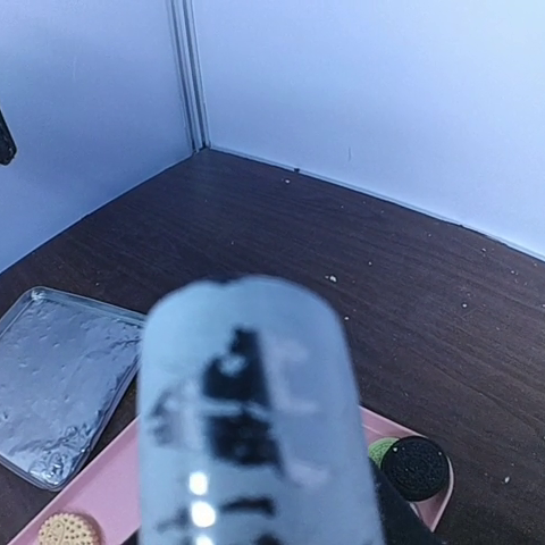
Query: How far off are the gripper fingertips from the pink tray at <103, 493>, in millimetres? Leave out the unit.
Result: 211
